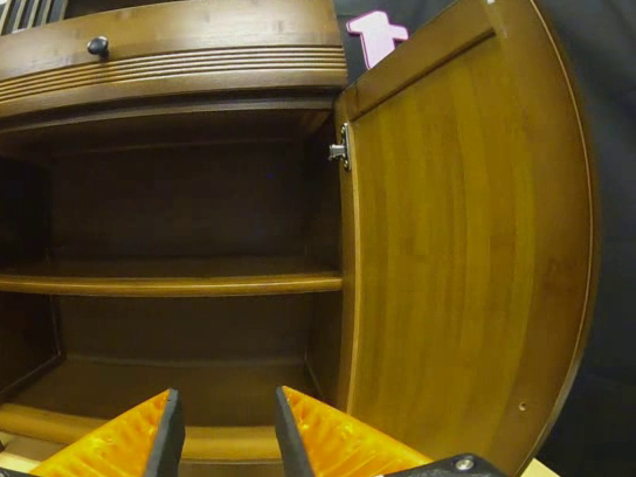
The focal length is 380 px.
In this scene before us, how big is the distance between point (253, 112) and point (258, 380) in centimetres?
55.4

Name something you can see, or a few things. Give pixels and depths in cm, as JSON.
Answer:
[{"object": "warm brown wood shoe cabinet", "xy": [164, 56], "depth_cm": 35.5}]

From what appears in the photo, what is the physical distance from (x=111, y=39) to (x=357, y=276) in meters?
0.432

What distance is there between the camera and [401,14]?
975 millimetres

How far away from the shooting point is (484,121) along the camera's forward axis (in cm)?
19.4

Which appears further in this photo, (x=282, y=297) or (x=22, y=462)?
(x=282, y=297)

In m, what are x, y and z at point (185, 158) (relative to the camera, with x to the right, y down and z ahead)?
(-0.261, -0.183, 0.697)

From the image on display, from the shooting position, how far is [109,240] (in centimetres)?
67.9

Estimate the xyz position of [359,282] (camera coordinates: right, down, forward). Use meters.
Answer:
(0.047, 0.054, 0.405)

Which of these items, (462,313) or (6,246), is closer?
(462,313)

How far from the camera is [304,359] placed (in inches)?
30.46

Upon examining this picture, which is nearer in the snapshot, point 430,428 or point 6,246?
point 430,428

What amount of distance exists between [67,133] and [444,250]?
1.587 feet

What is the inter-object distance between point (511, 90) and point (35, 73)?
0.491 m

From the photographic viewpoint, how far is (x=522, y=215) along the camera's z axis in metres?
0.177

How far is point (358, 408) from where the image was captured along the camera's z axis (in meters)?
0.399

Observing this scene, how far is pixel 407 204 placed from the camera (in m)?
0.302

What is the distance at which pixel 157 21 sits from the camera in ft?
1.158
